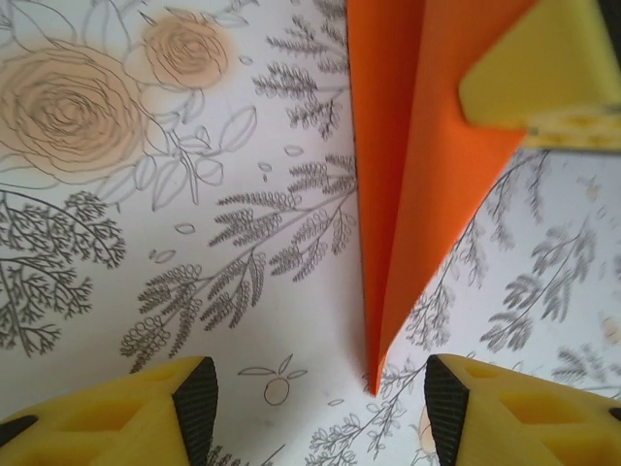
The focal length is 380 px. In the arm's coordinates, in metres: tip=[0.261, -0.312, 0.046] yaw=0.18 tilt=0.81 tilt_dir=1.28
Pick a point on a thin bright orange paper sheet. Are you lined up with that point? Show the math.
Thin bright orange paper sheet: pixel (428, 165)
Going straight down, the gripper lands at: (279, 363)
Error right in the image ≈ 0.036 m
Error up in the image ≈ 0.060 m
Image right, in the arm's axes = (cos(yaw), sin(yaw)) = (cos(0.18), sin(0.18)) = (0.984, 0.179)
Image up, in the arm's axes = (-sin(yaw), cos(yaw)) = (-0.179, 0.984)
Move = error right · image right + error up · image up = 0.036 · (0.984, 0.179) + 0.060 · (-0.179, 0.984) = (0.025, 0.065) m
New position = tip + move = (0.261, -0.312) + (0.025, 0.065) = (0.286, -0.247) m
Distance to move = √(0.025² + 0.065²) = 0.070 m
Lined up (within 0.02 m)? 0.070 ≥ 0.02, so no
